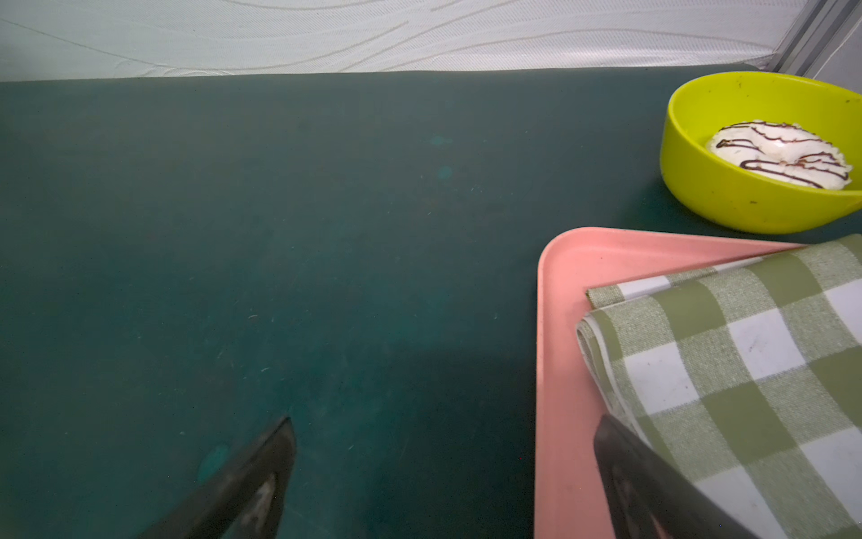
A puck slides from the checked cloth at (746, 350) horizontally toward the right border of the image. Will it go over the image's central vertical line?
No
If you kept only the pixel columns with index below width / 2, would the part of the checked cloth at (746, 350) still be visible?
No
